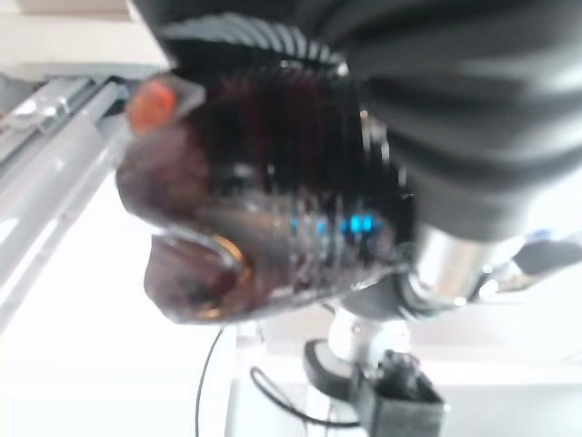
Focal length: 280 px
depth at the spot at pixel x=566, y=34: 1.4 in
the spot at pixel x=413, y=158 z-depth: 2.5 in
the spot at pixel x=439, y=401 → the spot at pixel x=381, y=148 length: 6.9 in
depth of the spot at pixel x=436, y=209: 2.7 in
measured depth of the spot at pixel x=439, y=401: 7.0 in
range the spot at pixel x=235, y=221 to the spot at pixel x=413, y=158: 1.7 in
